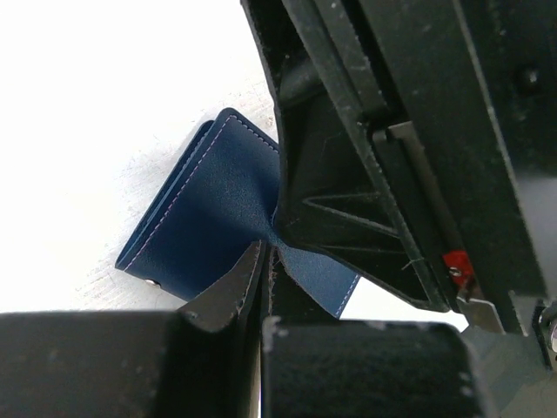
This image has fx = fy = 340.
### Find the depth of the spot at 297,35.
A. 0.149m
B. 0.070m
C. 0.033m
B

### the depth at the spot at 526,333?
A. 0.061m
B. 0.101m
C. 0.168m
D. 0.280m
A

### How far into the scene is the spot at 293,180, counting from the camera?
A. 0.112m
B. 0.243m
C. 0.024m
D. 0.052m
A

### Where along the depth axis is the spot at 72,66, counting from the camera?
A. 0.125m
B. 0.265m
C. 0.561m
A

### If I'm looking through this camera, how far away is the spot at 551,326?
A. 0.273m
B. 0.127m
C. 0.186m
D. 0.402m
A

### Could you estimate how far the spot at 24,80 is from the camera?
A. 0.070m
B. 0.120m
B

